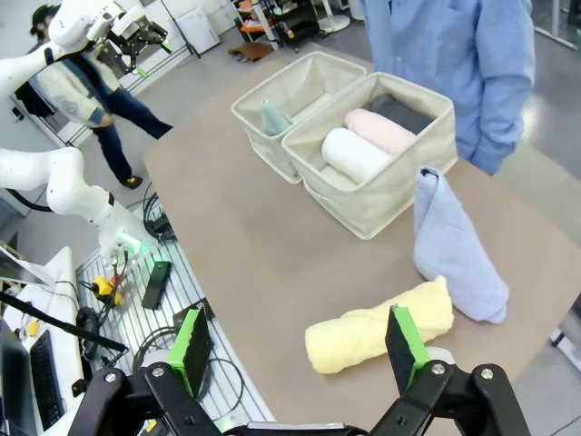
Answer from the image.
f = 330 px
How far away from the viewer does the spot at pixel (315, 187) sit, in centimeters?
60.5 cm

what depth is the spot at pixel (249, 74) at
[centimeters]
111.1 cm

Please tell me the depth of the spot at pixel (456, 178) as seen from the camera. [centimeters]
60.0 cm

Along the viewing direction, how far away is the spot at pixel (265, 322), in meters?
0.581 m

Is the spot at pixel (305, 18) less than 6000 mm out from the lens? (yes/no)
Yes

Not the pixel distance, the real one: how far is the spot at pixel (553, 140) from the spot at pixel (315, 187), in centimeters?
183.4 cm

